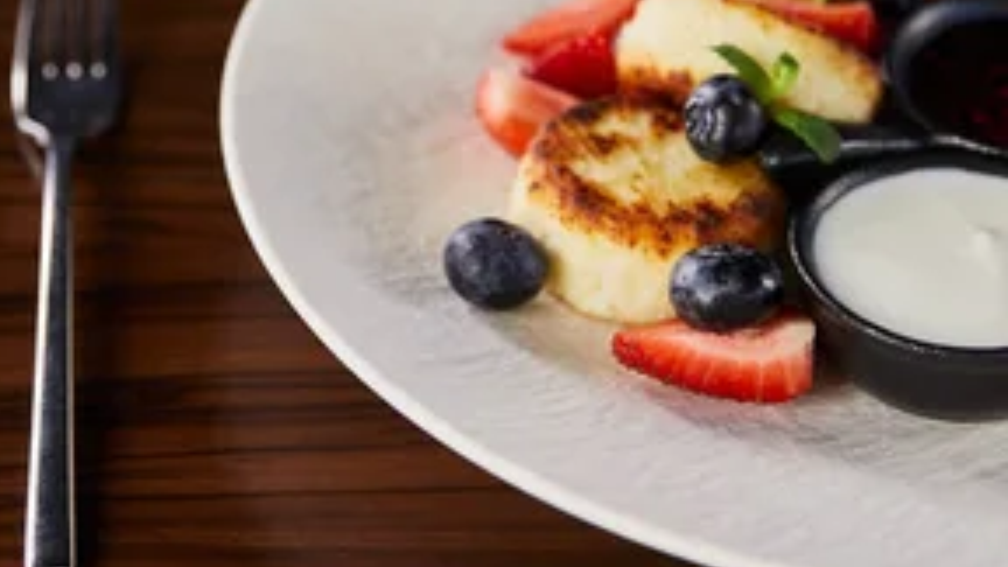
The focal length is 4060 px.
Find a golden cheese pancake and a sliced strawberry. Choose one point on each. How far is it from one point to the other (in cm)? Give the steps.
Golden cheese pancake: pixel (631, 204), depth: about 80.7 cm
Sliced strawberry: pixel (726, 358), depth: about 77.7 cm
Gap in the image plane: about 3.2 cm
Depth gap = 80.7 - 77.7 = 3.0 cm
Straight-line distance = sqrt(gap in the image plane^2 + depth gap^2) = sqrt(3.2^2 + 3.0^2) = 4.4 cm
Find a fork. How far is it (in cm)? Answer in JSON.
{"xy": [54, 134], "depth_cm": 86.2}
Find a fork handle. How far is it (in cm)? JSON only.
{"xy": [54, 386], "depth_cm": 78.1}
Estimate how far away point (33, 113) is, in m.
0.871
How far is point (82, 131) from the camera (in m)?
0.864
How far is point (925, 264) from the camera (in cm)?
79.1
